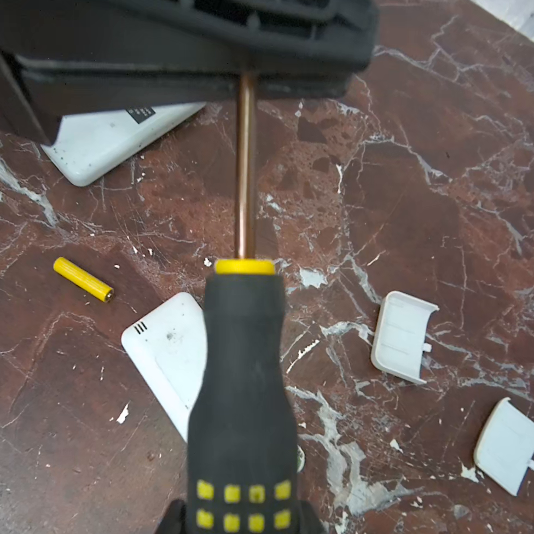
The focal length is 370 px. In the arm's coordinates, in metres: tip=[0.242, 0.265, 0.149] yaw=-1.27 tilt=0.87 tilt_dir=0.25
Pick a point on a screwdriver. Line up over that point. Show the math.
Screwdriver: pixel (244, 372)
Going straight down, the gripper lands at: (230, 517)
Error right in the image ≈ 0.001 m
Error up in the image ≈ 0.028 m
Image right, in the arm's axes = (cos(yaw), sin(yaw)) = (cos(-1.27), sin(-1.27)) = (0.296, -0.955)
Image up, in the arm's axes = (-sin(yaw), cos(yaw)) = (0.955, 0.296)
Move = error right × image right + error up × image up = 0.001 × (0.296, -0.955) + 0.028 × (0.955, 0.296) = (0.027, 0.007) m
Target = tip + move = (0.242, 0.265) + (0.027, 0.007) = (0.269, 0.272) m
Length of the move = √(0.027² + 0.007²) = 0.028 m
Lined up already (within 0.02 m)? 0.028 ≥ 0.02, so no
